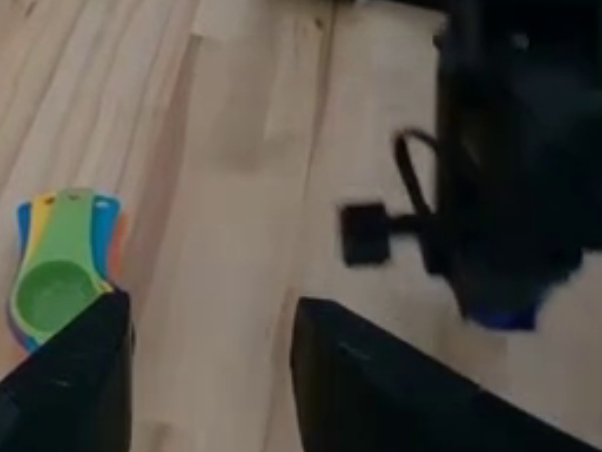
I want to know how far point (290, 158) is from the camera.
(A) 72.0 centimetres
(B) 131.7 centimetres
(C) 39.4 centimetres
(A) 72.0 centimetres
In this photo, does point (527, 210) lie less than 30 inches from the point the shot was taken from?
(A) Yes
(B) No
(A) Yes
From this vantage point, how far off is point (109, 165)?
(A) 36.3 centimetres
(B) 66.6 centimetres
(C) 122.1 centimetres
(B) 66.6 centimetres
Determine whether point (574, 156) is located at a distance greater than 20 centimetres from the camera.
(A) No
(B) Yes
(B) Yes
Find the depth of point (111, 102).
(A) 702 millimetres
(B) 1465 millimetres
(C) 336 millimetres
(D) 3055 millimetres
(A) 702 millimetres
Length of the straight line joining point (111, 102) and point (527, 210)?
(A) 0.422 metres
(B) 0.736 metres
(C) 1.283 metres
(A) 0.422 metres
